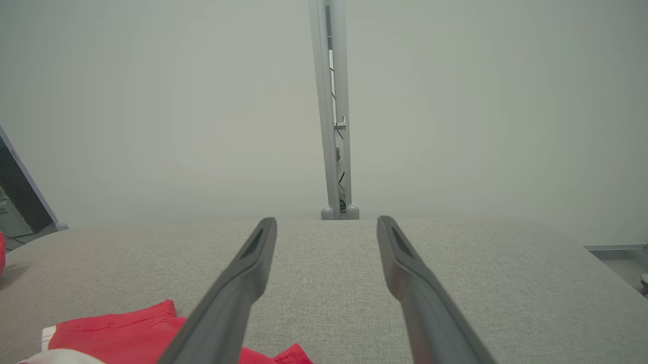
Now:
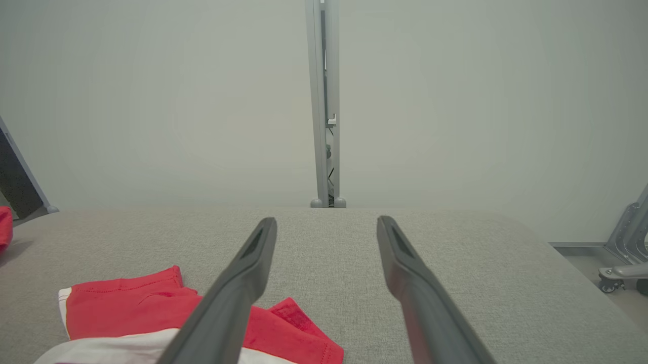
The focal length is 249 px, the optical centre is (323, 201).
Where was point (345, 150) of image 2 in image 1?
[356, 154]
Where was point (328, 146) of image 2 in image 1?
[337, 149]
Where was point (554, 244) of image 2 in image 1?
[589, 248]
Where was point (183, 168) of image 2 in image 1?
[187, 179]
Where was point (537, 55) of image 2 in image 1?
[567, 41]
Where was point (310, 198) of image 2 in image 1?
[320, 206]
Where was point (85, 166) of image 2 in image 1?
[90, 181]
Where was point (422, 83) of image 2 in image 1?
[439, 78]
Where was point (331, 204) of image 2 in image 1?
[342, 210]
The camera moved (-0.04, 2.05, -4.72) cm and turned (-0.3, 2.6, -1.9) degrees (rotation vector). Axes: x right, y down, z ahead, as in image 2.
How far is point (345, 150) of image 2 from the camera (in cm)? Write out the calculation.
In image 1: (356, 154)
Lens distortion: small
Corrected for the turn = (356, 154) rotated by (0.3, -2.6, 1.9) degrees = (346, 154)
Parallax in y = 154 - 150 = 4 px, too small to triangulate
Depth by eye ≈ 73.8 cm
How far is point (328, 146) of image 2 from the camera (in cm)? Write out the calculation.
In image 1: (337, 149)
Lens distortion: small
Corrected for the turn = (337, 149) rotated by (0.3, -2.6, 1.9) degrees = (327, 148)
Parallax in y = 148 - 146 = 2 px, too small to triangulate
Depth by eye ≈ 74.5 cm
